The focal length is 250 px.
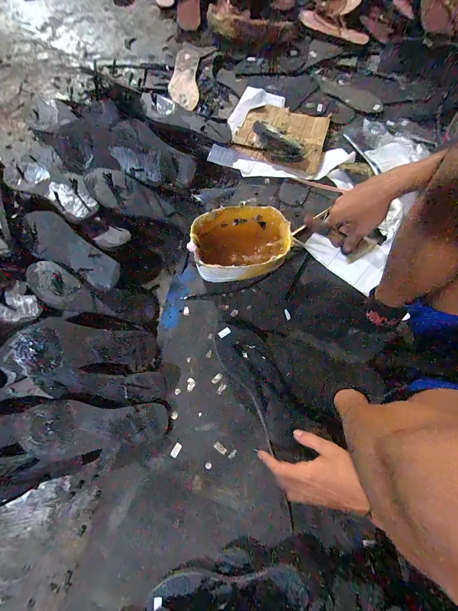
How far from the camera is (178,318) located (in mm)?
536

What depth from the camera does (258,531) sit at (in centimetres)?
41.1

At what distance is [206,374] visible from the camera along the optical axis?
0.508 metres

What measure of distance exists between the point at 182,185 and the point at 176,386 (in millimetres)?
462

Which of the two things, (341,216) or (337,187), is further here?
(337,187)

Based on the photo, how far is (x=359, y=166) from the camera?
60.6 centimetres

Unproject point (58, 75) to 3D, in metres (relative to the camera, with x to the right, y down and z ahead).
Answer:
(-0.489, -0.658, 0.710)

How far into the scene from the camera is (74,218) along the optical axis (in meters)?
0.480

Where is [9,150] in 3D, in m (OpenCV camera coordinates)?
(-0.567, -0.399, 0.639)

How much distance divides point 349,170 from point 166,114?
467 millimetres

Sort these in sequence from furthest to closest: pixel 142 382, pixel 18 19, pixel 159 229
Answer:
pixel 18 19 > pixel 159 229 > pixel 142 382

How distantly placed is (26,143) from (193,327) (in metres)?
0.634

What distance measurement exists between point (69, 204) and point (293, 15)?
91.1 cm

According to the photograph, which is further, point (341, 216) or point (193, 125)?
point (193, 125)

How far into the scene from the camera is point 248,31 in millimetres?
775

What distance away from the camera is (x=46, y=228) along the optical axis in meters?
0.487

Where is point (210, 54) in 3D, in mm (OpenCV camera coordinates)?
(-55, -756, 746)

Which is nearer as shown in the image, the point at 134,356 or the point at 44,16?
the point at 134,356

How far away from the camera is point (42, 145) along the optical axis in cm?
58.8

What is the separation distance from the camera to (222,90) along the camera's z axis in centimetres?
71.4

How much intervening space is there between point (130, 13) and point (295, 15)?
0.525m

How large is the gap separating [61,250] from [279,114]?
0.648 m

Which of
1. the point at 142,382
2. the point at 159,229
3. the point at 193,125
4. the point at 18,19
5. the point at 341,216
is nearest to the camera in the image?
the point at 341,216
